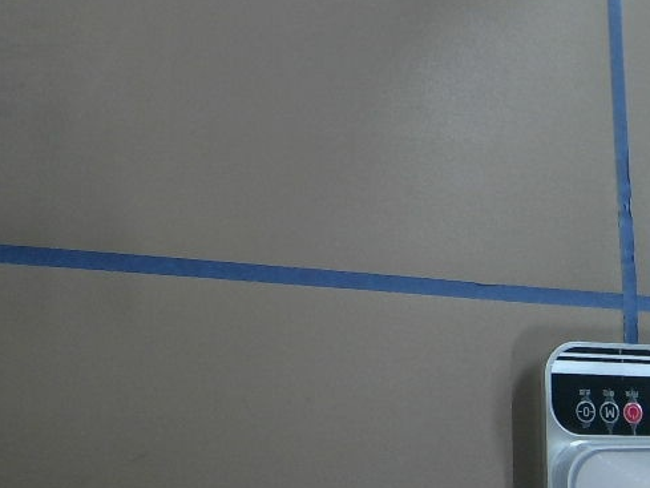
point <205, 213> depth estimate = 34.5 cm
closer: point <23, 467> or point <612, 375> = point <23, 467>
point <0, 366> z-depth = 31.1 cm
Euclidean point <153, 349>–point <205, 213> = 7.9 cm
